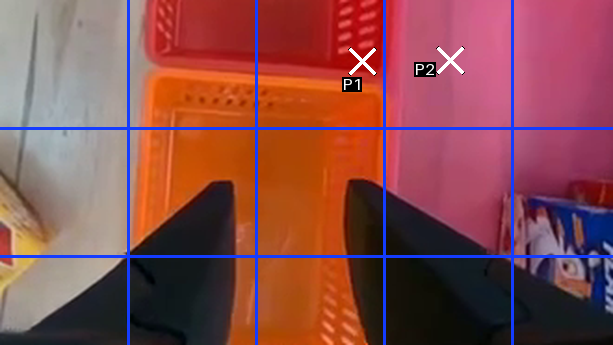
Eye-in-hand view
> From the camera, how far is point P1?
12 inches
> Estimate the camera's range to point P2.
14 inches
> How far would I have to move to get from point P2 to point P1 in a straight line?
3 inches
